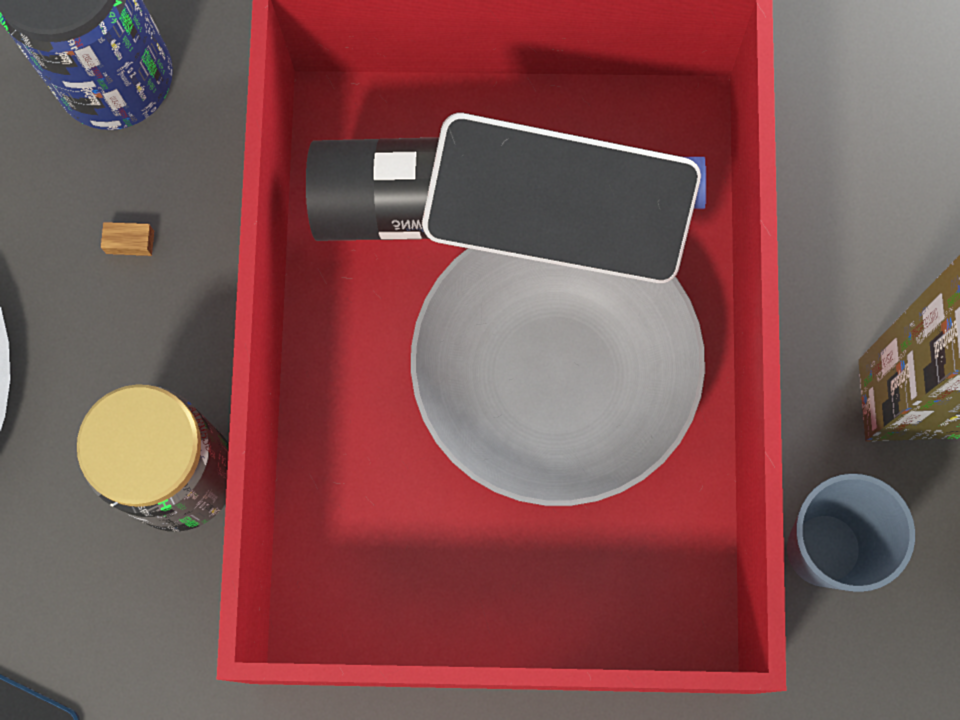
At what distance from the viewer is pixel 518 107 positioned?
1.050m

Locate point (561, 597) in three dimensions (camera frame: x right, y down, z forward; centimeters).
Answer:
(4.9, 14.3, 98.3)

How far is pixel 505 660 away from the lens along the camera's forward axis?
97.5 centimetres

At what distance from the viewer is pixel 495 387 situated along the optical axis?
1.007 metres

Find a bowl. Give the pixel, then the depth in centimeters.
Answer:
(555, 375), 100.8 centimeters

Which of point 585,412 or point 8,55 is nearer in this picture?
point 585,412

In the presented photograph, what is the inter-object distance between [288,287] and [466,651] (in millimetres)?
253

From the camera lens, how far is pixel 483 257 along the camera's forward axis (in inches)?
39.12

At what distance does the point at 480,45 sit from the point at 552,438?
0.248m

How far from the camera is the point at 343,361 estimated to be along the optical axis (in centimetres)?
101.6

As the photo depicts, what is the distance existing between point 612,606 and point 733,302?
20.4 cm

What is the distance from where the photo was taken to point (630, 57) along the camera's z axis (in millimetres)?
1026

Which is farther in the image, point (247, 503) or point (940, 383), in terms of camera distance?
point (247, 503)

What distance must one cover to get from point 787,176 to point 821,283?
0.073m

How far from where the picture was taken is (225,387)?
3.338ft

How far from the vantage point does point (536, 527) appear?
99.2cm

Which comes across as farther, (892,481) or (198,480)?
(892,481)

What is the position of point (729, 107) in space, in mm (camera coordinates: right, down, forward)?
(160, -162, 1048)

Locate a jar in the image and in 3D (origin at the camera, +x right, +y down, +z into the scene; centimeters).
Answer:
(154,457), at (-17.8, 5.3, 88.9)
